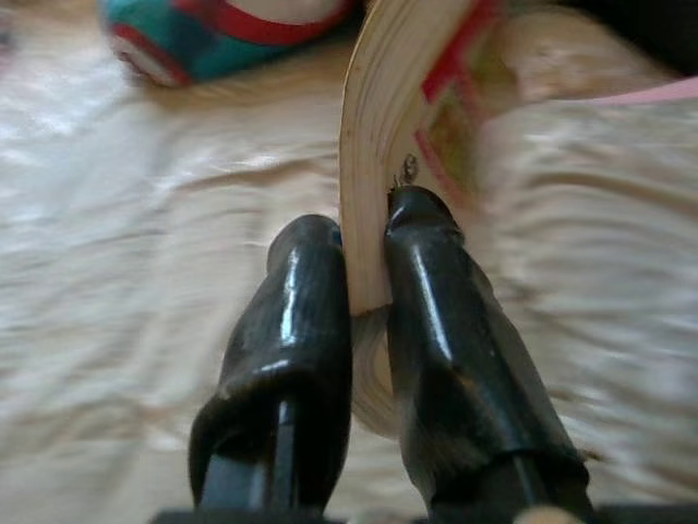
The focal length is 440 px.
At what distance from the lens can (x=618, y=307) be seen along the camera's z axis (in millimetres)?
316

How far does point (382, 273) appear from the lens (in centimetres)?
7.7

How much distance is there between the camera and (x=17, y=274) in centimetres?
54.3

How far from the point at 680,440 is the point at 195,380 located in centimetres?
38.0

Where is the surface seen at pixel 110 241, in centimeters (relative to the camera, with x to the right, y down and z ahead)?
(-30.2, -2.0, 56.4)

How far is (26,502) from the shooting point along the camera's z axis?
1.213 ft

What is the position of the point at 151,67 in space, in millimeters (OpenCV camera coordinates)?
(-327, -320, 736)

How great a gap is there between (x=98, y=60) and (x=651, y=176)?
98.0 cm

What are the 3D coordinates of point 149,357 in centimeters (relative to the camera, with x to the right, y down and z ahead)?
(-19.9, 10.2, 44.5)

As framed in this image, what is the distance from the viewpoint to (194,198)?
0.60 metres

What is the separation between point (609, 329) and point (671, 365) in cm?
4.4

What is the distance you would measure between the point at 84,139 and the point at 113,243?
10.77 inches

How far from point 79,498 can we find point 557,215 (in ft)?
1.56

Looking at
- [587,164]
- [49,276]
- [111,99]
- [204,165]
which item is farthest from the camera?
[111,99]

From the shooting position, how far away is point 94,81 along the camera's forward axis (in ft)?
2.75

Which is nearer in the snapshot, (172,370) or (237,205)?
(172,370)

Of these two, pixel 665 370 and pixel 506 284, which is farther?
pixel 506 284

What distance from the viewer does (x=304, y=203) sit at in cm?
57.1

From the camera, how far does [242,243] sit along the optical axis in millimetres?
538

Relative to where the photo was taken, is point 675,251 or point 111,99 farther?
point 111,99

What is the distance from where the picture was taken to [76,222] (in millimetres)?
594

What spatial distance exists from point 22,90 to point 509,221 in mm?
933

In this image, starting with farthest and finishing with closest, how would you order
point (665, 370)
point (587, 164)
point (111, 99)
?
point (111, 99), point (587, 164), point (665, 370)
